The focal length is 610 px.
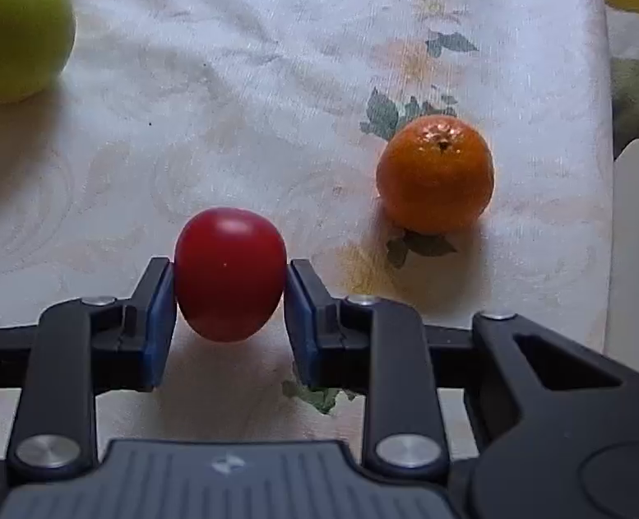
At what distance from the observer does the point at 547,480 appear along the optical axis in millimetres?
58

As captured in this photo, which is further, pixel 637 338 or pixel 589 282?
pixel 589 282

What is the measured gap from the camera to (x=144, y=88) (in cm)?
20.8

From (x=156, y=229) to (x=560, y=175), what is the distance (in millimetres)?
136

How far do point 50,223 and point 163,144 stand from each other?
0.153 feet

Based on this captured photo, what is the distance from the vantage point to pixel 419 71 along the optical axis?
0.229 m

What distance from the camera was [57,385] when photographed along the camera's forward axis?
0.236 feet

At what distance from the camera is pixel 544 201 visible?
0.197m

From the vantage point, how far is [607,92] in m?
0.218

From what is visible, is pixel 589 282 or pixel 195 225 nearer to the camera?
pixel 195 225

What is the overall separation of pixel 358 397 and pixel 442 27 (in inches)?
6.26

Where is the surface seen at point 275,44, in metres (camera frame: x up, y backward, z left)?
(0.082, -0.226, 0.016)

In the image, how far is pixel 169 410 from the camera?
6.26 inches

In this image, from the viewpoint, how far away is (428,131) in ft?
0.586

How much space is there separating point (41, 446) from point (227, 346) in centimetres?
11.0

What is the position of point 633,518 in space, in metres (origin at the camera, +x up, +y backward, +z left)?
(-0.027, -0.051, -0.031)

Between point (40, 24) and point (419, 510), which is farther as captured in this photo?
point (40, 24)

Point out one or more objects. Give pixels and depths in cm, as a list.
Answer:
- small mandarin (435, 171): 17.4 cm
- red tomato (230, 284): 13.1 cm
